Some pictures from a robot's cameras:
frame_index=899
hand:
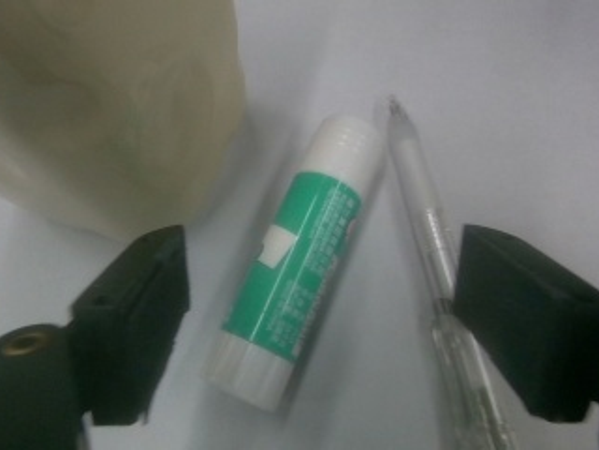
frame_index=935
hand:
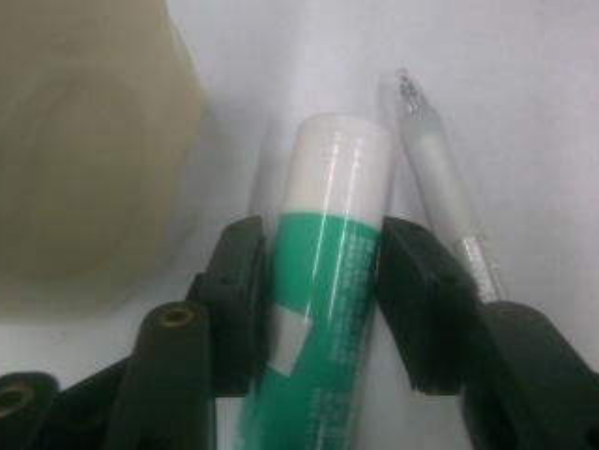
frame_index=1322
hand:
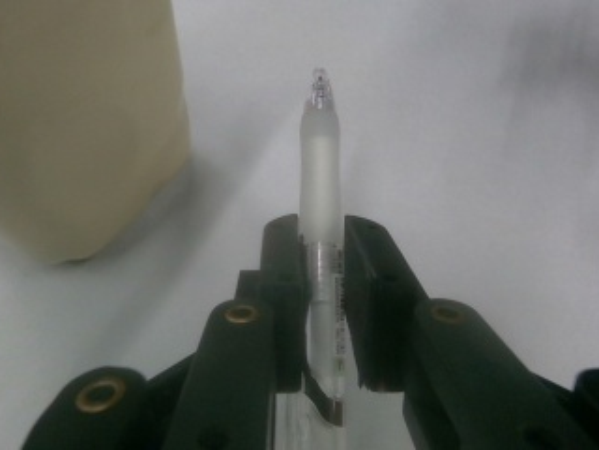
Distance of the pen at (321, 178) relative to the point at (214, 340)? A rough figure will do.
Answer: roughly 45 millimetres
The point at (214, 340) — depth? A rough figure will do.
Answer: roughly 63 millimetres
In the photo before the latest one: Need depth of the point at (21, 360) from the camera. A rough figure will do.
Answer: roughly 110 millimetres
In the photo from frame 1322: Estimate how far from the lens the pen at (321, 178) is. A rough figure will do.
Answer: roughly 93 millimetres
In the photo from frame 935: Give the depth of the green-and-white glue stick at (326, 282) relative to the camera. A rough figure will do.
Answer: roughly 90 millimetres
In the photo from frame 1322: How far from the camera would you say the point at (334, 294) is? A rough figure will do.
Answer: roughly 88 millimetres
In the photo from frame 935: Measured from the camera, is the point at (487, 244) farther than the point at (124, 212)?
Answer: yes
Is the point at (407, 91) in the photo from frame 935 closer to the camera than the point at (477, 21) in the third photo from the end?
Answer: yes
